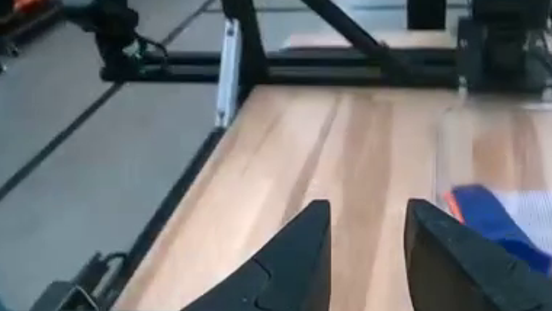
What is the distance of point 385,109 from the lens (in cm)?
66.2

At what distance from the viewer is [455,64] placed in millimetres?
691

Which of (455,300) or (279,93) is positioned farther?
(279,93)

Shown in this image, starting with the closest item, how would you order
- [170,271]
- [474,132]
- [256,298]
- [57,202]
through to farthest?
1. [256,298]
2. [170,271]
3. [474,132]
4. [57,202]

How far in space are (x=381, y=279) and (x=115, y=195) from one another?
64.89 inches

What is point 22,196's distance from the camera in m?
2.037

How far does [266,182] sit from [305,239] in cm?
49.8

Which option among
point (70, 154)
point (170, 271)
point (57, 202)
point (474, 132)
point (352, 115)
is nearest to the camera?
point (170, 271)

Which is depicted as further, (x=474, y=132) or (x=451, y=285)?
(x=474, y=132)

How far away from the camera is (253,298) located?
64 millimetres

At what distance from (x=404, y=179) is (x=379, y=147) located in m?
0.067

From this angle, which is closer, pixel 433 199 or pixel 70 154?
pixel 433 199

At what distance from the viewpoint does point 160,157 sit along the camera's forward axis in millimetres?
2070

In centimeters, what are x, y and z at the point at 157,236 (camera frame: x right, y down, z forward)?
(-12.9, 8.9, 54.2)

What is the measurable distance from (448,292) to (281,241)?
29 mm

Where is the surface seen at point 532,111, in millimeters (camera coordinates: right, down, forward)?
(345, -59, 602)

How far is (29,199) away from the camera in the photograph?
6.587 feet

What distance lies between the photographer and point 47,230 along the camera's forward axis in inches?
72.31

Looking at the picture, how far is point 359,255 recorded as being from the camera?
46.9cm

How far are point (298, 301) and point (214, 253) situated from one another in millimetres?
455

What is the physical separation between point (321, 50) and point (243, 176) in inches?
11.87

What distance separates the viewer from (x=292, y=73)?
75.5 centimetres

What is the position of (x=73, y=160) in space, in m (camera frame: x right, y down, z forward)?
(-0.885, 0.020, 2.187)
